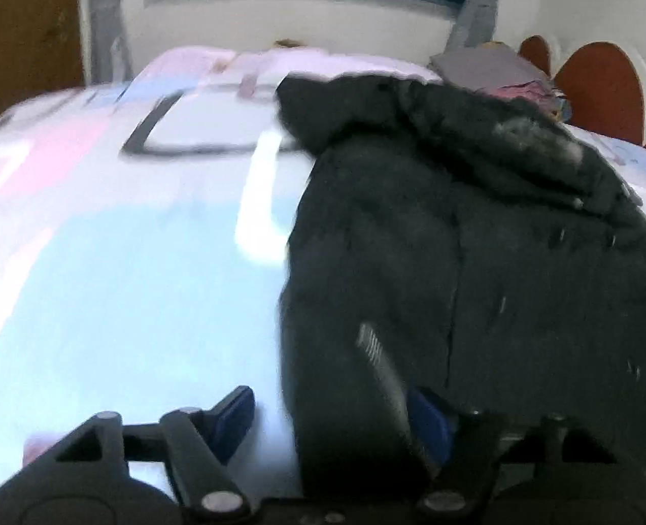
[INFO] farther object (the point at (578, 114) | the bed sheet located at (105, 274)): The point at (578, 114).
[INFO] depth reading for the large black padded coat located at (471, 244): 23.4 centimetres.
[INFO] Euclidean the large black padded coat located at (471, 244)–the point at (156, 137): 34.6 centimetres.
[INFO] straight-line distance the red headboard located at (598, 89) to the bed sheet located at (105, 274): 187.1 centimetres.
[INFO] camera range to the point at (507, 12): 157.5 centimetres.
[INFO] lens-to-red headboard located at (598, 89) distance: 121.5 centimetres.
[INFO] the point at (89, 43) depth value: 130.8 centimetres.
